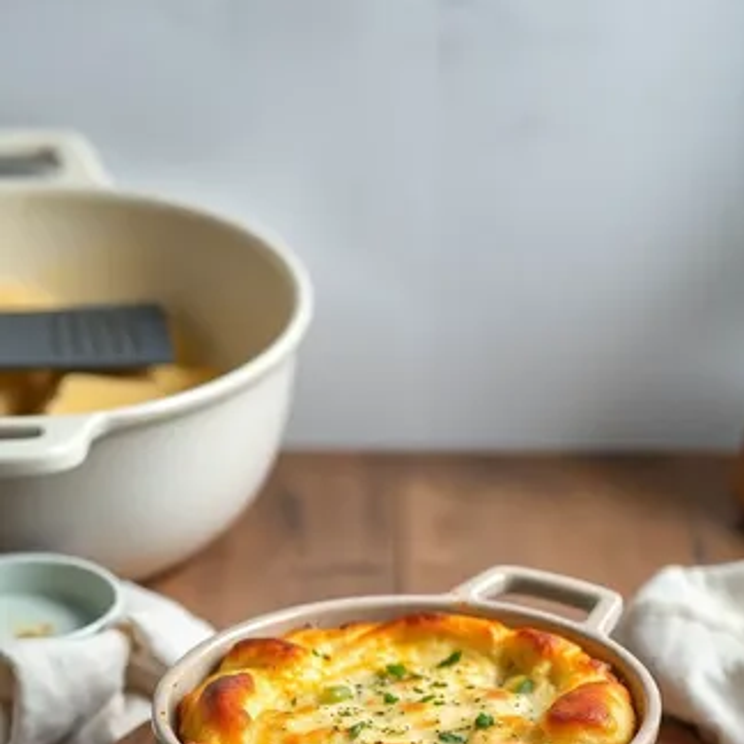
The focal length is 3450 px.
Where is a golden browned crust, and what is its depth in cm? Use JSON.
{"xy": [407, 715], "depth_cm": 106.0}
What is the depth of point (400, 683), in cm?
108.5
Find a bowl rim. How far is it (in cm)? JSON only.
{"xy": [400, 607], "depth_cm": 112.4}
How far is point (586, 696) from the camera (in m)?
1.053
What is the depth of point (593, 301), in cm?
141.1
